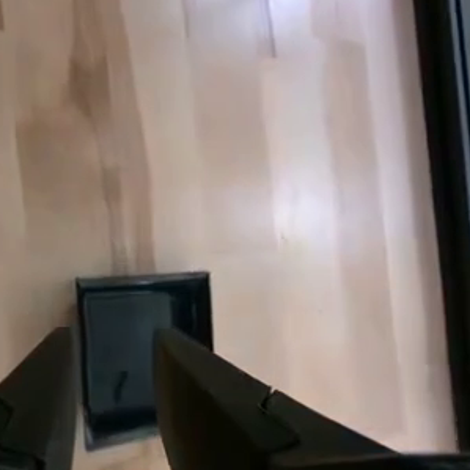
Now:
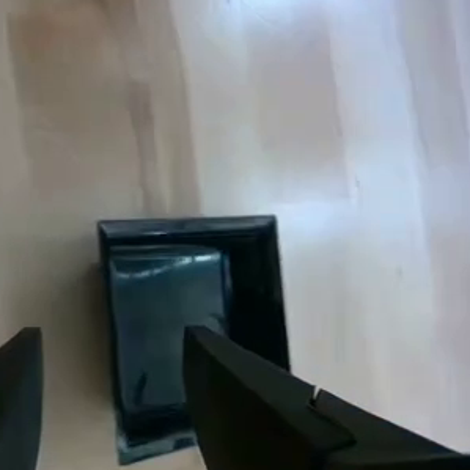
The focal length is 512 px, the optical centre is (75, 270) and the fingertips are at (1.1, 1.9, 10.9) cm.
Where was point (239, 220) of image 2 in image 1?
[182, 274]
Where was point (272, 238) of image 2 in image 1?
[206, 286]
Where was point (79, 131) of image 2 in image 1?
[65, 206]
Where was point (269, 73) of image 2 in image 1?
[214, 155]
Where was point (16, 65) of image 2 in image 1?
[20, 159]
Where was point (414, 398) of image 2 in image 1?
[326, 408]
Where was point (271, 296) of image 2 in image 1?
[203, 330]
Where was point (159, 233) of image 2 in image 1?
[121, 284]
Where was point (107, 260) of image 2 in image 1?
[82, 303]
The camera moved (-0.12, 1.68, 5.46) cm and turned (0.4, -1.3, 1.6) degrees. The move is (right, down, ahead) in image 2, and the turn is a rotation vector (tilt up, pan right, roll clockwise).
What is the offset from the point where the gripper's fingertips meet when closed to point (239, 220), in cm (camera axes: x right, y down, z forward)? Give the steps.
In image 1: (182, 274)
Lens distortion: small
Corrected for the turn = (182, 274) rotated by (-0.4, 1.3, -1.6) degrees = (194, 274)
Shift in y = 274 − 220 = 54 px
Pixels from centre = 274 − 270 = 4 px
Depth = (focal length × move down − pixels from centre × move ahead) ÷ shift = (512 × 1.68 − 4 × 5.46) ÷ 54 = (860.16 − 21.84) ÷ 54 = 838.32 ÷ 54 = 15.5 cm
Right of the camera = (x − centre x) × depth ÷ focal length = (239 − 75) × 15.5 ÷ 512 = 5.0 cm
Down from the camera = (y − centre y) × depth ÷ focal length = (220 − 270) × 15.5 ÷ 512 = -1.5 cm
From the fingertips = (right, down, depth) − fingertips = (5.0, -1.5, 15.5) − (1.1, 1.9, 10.9) = (3.9, -3.4, 4.6) cm
Between the fingers? no
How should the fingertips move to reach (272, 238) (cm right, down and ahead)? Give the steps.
In image 1: (206, 286)
Lens distortion: small
Corrected for the turn = (206, 286) rotated by (-0.4, 1.3, -1.6) degrees = (219, 286)
Shift in x = 219 − 272 = -53 px
Pixels from centre = 219 − 75 = 144 px
Depth = (focal length × move right − pixels from centre × move ahead) ÷ shift = (512 × (-0.12) − 144 × 5.46) ÷ (-53) = (-61.44 − 786.24) ÷ (-53) = -847.68 ÷ (-53) = 16.0 cm
Right of the camera = (x − centre x) × depth ÷ focal length = (272 − 75) × 16.0 ÷ 512 = 6.2 cm
Down from the camera = (y − centre y) × depth ÷ focal length = (238 − 270) × 16.0 ÷ 512 = -1.0 cm
From the fingertips = (right, down, depth) − fingertips = (6.2, -1.0, 16.0) − (1.1, 1.9, 10.9) = (5.1, -2.9, 5.1) cm
Between the fingers? no
